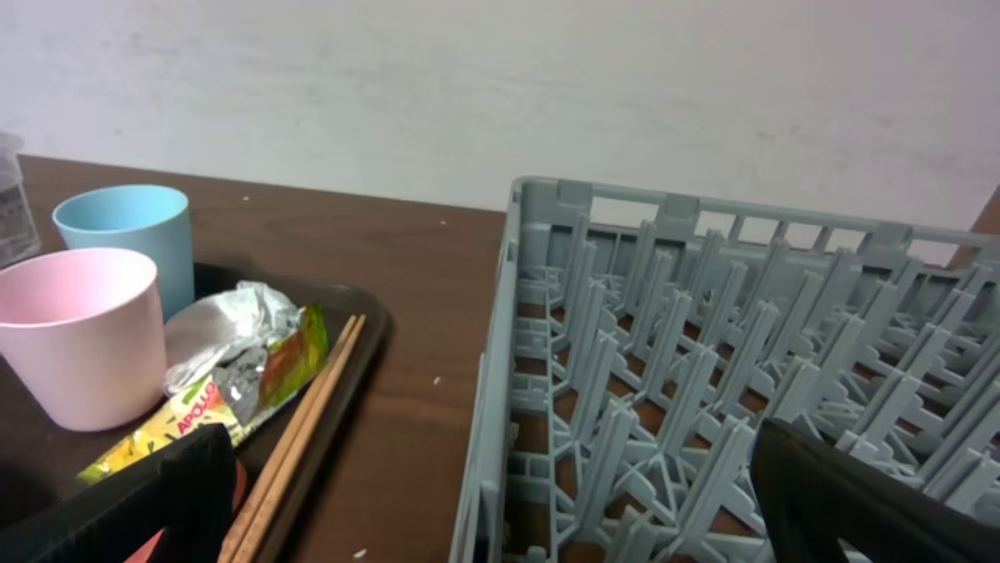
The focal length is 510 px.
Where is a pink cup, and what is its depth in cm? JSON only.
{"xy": [91, 344], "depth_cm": 24.1}
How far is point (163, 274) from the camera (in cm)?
33.6
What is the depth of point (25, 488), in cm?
24.9
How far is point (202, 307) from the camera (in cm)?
34.5
